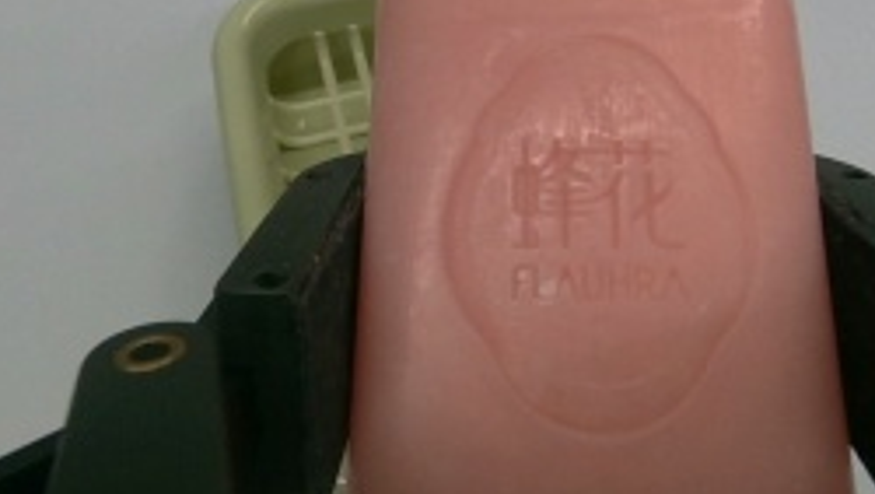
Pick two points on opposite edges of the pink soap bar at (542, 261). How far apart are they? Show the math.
Real span: about 4.8 cm
Opposite edges: (365, 261), (820, 261)
Apparent span = 820 - 365 = 455 px
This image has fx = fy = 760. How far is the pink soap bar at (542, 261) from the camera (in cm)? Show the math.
Depth = focal length * real span / apparent span = 760 * 4.8 / 455 = 8.0 cm
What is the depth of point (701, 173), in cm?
8.0
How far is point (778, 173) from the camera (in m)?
0.08
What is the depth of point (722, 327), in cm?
7.6
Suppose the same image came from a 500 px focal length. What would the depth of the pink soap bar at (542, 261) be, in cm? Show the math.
Depth = focal length * real span / apparent span = 500 * 4.8 / 455 = 5.3 cm
